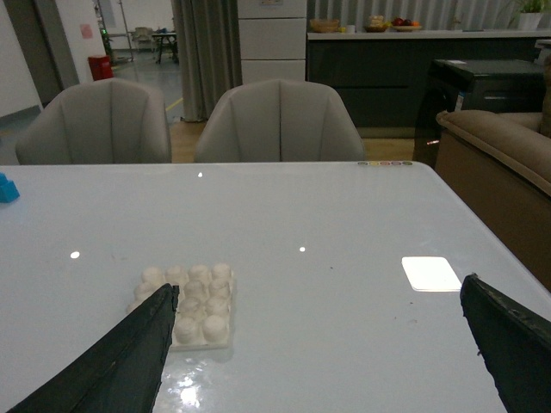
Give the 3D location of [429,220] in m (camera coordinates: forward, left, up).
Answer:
(0.631, -0.283, -0.019)

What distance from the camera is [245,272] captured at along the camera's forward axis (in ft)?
1.675

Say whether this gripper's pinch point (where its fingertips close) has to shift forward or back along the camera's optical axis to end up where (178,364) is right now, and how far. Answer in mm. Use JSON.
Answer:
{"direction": "forward", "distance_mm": 275}

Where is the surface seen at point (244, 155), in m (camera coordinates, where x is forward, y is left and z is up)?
(1.032, 0.093, 0.167)

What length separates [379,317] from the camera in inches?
17.06

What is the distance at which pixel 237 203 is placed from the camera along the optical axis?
70.5 cm

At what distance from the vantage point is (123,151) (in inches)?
42.39

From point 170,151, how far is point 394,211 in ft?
2.153

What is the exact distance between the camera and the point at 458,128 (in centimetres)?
149.0

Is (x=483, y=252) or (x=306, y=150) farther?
(x=306, y=150)

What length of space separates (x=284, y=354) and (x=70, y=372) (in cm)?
35.0

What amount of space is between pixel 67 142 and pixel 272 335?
1011mm

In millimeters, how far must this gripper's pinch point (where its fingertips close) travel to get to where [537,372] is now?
57

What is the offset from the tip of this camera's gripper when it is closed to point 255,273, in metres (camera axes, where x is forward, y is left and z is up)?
(0.410, 0.039, -0.071)

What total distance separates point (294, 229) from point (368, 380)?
303 mm

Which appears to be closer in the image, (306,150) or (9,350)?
(9,350)

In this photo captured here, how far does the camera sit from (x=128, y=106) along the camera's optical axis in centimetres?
104.6

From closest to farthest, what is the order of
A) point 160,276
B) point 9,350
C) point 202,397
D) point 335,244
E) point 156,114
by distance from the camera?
point 202,397
point 9,350
point 160,276
point 335,244
point 156,114

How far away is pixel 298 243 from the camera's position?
1.899 feet

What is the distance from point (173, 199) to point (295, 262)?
0.332m

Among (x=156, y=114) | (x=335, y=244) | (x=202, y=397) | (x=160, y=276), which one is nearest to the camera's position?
(x=202, y=397)

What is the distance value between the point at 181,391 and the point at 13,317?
0.252 metres

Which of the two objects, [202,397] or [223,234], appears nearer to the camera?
[202,397]

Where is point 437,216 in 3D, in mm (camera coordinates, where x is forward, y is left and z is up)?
(646, -306, -11)

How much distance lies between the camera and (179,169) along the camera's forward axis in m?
0.862

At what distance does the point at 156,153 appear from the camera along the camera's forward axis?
0.978 meters

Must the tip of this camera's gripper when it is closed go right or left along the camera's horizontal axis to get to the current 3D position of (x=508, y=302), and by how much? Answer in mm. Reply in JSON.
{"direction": "right", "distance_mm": 49}
